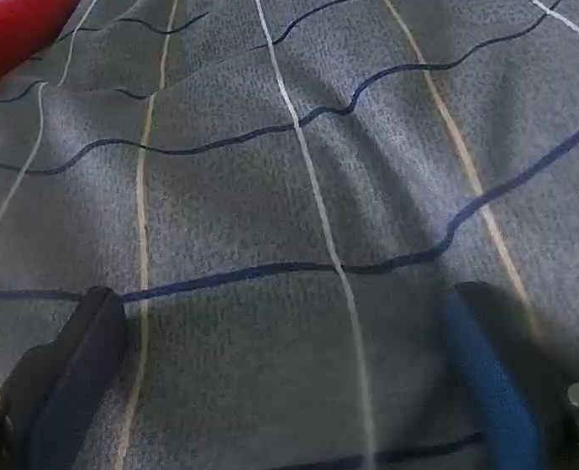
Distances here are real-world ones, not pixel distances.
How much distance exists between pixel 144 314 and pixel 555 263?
0.276ft

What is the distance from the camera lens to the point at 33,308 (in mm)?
113

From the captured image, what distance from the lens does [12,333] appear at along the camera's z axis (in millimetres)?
109

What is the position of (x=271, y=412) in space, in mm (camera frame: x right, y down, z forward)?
(-3, 32, 90)

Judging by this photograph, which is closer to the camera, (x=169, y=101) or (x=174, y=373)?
(x=174, y=373)

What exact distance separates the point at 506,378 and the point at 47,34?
0.251 meters

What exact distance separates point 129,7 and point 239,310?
186 mm

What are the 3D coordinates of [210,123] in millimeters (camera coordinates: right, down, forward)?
(-24, -33, 153)

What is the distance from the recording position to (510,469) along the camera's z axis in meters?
0.071

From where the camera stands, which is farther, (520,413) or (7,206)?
(7,206)

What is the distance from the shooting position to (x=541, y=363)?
0.257 feet

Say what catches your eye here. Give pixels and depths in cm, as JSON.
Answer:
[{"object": "bed", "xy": [440, 84], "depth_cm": 13.3}]

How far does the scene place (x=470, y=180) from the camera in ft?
0.361

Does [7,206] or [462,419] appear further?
[7,206]

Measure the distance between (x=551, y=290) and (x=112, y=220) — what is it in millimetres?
105

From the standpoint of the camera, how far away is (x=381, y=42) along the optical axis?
154mm

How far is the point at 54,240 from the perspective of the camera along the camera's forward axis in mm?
129

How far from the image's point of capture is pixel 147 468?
85 millimetres
